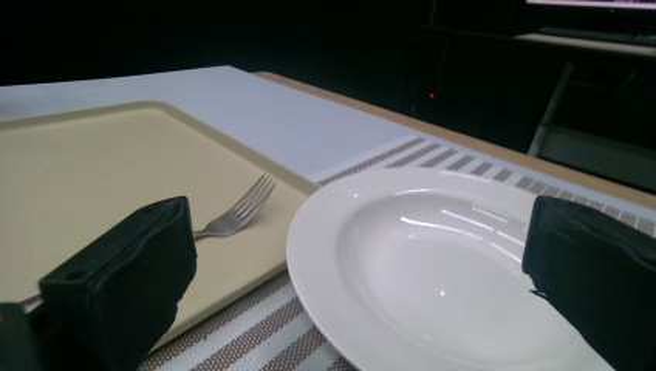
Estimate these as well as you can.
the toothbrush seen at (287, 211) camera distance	Toothbrush not found.
camera depth of the surface at (348, 313)	0.165 metres.
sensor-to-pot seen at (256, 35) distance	Not found.
the plate seen at (440, 263) / the surface at (565, 337) distance	0.078 metres.
camera range to the fork seen at (235, 214)	0.266 metres.
the surface at (170, 258) range from camera	0.075 metres.
